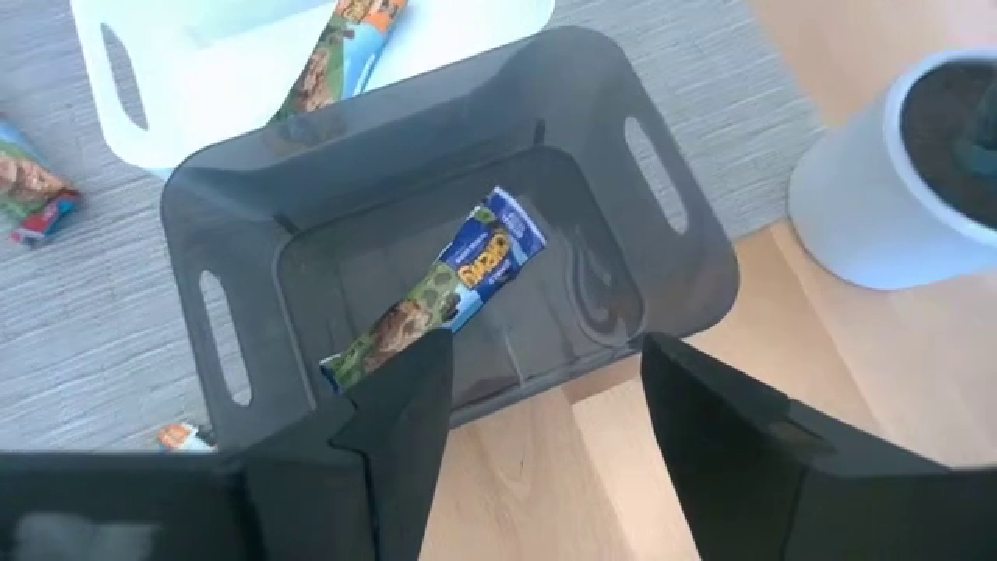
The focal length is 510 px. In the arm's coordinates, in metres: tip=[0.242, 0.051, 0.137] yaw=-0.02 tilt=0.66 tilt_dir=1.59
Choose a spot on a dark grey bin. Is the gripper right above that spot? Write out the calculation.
Dark grey bin: pixel (236, 204)
Where the gripper would land: (524, 409)
Offset right in the image: about -0.126 m
Offset up in the image: about 0.082 m
Image right, in the arm's axes = (cos(yaw), sin(yaw)) = (cos(-0.02), sin(-0.02)) = (1.000, -0.020)
Image up, in the arm's axes = (-sin(yaw), cos(yaw)) = (0.020, 1.000)
Move = offset right * image right + offset up * image up = -0.126 * (1.000, -0.020) + 0.082 * (0.020, 1.000) = (-0.124, 0.085) m
Goal = tip + move = (0.242, 0.051) + (-0.124, 0.085) = (0.118, 0.136) m
Distance to move = sqrt((-0.124)^2 + 0.085^2) = 0.150 m
Lined up (within 0.02 m)? 0.150 >= 0.02, so no
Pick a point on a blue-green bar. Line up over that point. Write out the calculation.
Blue-green bar: pixel (444, 289)
Where the gripper would land: (524, 409)
Offset right in the image: about -0.037 m
Offset up in the image: about 0.052 m
Image right, in the arm's axes = (cos(yaw), sin(yaw)) = (cos(-0.02), sin(-0.02)) = (1.000, -0.020)
Image up, in the arm's axes = (-sin(yaw), cos(yaw)) = (0.020, 1.000)
Move = offset right * image right + offset up * image up = -0.037 * (1.000, -0.020) + 0.052 * (0.020, 1.000) = (-0.036, 0.053) m
Goal = tip + move = (0.242, 0.051) + (-0.036, 0.053) = (0.206, 0.104) m
Distance to move = sqrt((-0.036)^2 + 0.053^2) = 0.064 m
Lined up before the move (within 0.02 m)? 0.064 >= 0.02, so no
